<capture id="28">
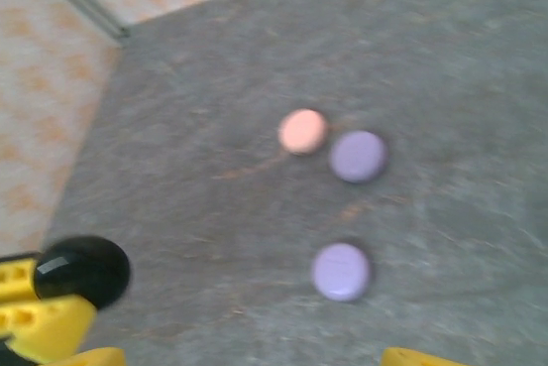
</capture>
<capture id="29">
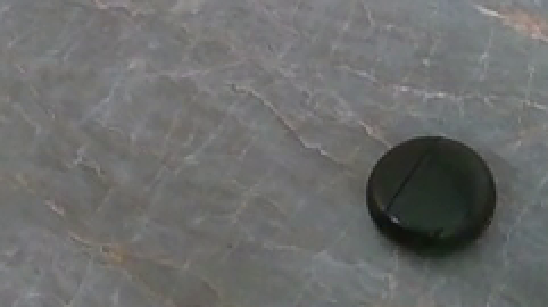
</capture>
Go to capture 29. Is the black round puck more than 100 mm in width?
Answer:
no
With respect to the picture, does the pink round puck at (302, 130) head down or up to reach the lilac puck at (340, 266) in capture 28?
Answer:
down
